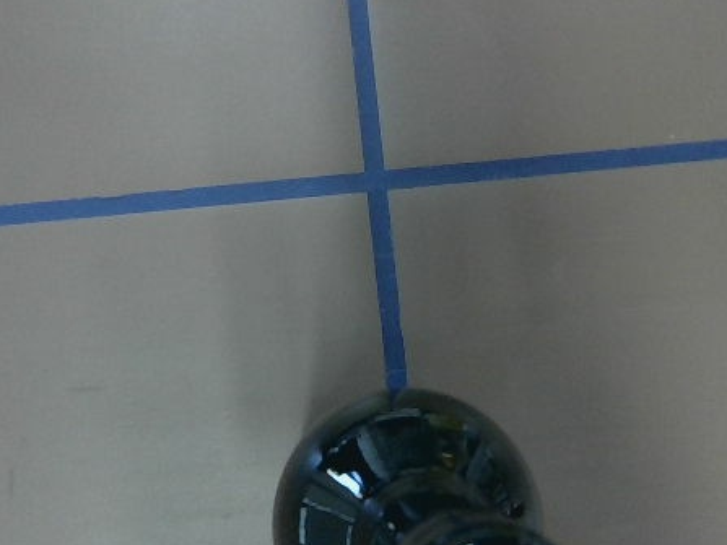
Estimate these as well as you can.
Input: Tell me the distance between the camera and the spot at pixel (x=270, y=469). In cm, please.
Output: 34.2 centimeters
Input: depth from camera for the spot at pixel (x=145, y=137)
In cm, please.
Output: 36.5 centimeters
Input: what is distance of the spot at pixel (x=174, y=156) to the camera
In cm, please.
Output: 36.4 centimeters
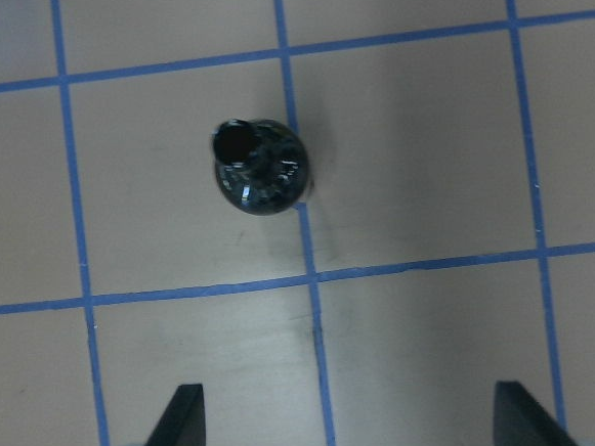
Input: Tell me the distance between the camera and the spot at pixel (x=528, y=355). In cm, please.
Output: 48.8 centimeters
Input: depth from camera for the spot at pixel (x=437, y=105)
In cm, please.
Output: 49.1 centimeters
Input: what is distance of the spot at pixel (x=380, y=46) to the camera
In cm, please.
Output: 49.4 centimeters
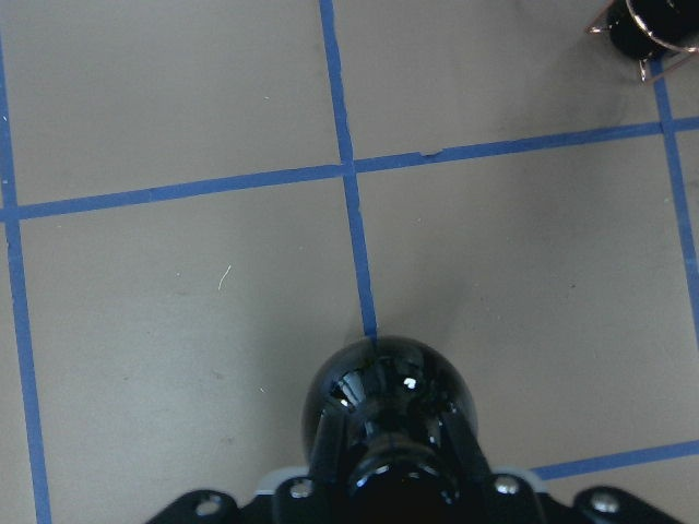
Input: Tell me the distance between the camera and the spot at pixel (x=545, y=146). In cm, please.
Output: 37.7 centimeters
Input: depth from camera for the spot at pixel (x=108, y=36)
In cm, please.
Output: 36.6 centimeters
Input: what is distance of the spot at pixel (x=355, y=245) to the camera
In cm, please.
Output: 36.7 centimeters
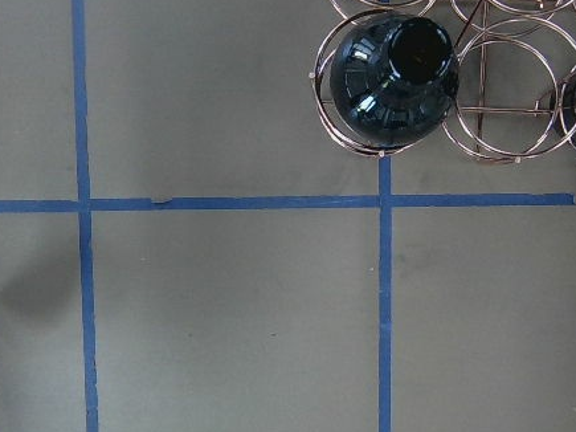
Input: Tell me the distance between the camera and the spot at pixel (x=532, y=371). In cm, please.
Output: 49.1 centimeters
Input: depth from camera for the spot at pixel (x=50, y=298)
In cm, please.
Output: 52.3 centimeters
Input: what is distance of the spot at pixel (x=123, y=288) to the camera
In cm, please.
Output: 51.7 centimeters
